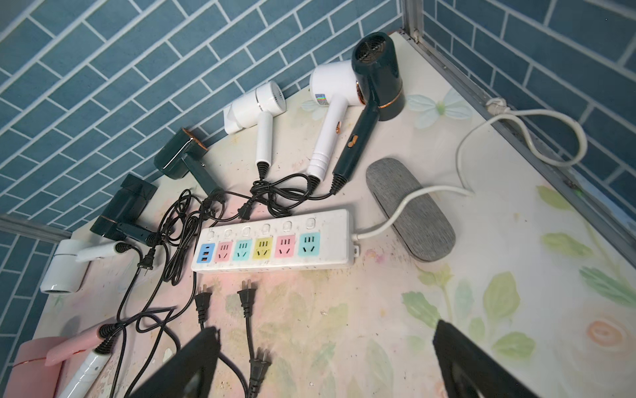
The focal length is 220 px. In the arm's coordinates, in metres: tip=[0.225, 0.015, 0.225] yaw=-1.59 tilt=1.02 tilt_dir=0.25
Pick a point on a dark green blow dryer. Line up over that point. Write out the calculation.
Dark green blow dryer: at (374, 60)
Spot straight below the gripper: (392, 337)
Error right in the image ≈ 0.036 m (as if seen from straight overhead; perspective puts the point's pixel left of the landing spot)
Error up in the image ≈ 0.328 m
Image right, in the arm's axes = (cos(yaw), sin(yaw)) = (cos(-1.59), sin(-1.59)) = (-0.019, -1.000)
Image up, in the arm's axes = (-sin(yaw), cos(yaw)) = (1.000, -0.019)
Move = error right · image right + error up · image up = 0.036 · (-0.019, -1.000) + 0.328 · (1.000, -0.019) = (0.327, -0.042) m
New position = tip + move = (0.225, 0.015) + (0.327, -0.042) = (0.552, -0.027) m
Distance to move = √(0.327² + (-0.042)²) = 0.330 m
Lined up before moving (within 0.02 m)? 0.330 ≥ 0.02, so no
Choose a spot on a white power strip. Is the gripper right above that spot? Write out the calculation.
White power strip: at (308, 241)
Spot straight below the gripper: (392, 337)
Error right in the image ≈ -0.100 m
Error up in the image ≈ 0.115 m
Image right, in the arm's axes = (cos(yaw), sin(yaw)) = (cos(-1.59), sin(-1.59)) = (-0.019, -1.000)
Image up, in the arm's axes = (-sin(yaw), cos(yaw)) = (1.000, -0.019)
Move = error right · image right + error up · image up = -0.100 · (-0.019, -1.000) + 0.115 · (1.000, -0.019) = (0.117, 0.098) m
New position = tip + move = (0.225, 0.015) + (0.117, 0.098) = (0.342, 0.113) m
Distance to move = √(0.117² + 0.098²) = 0.153 m
Lined up (within 0.02 m)? 0.153 ≥ 0.02, so no
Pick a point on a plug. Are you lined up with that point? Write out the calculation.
Plug: at (246, 295)
Spot straight below the gripper: (392, 337)
Error right in the image ≈ -0.217 m
Error up in the image ≈ 0.052 m
Image right, in the arm's axes = (cos(yaw), sin(yaw)) = (cos(-1.59), sin(-1.59)) = (-0.019, -1.000)
Image up, in the arm's axes = (-sin(yaw), cos(yaw)) = (1.000, -0.019)
Move = error right · image right + error up · image up = -0.217 · (-0.019, -1.000) + 0.052 · (1.000, -0.019) = (0.056, 0.216) m
New position = tip + move = (0.225, 0.015) + (0.056, 0.216) = (0.281, 0.231) m
Distance to move = √(0.056² + 0.216²) = 0.223 m
Lined up (within 0.02 m)? 0.223 ≥ 0.02, so no
